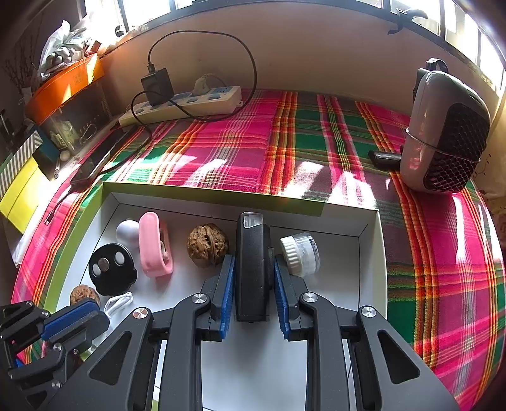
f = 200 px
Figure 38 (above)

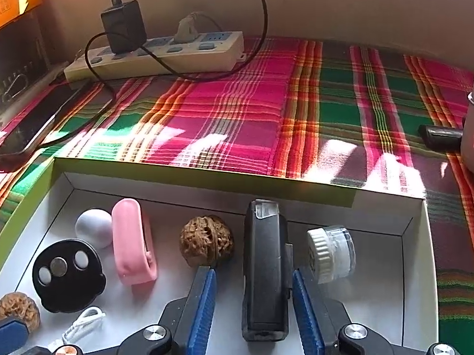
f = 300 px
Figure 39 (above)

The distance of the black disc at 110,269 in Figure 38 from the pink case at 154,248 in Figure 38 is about 1.7 in.
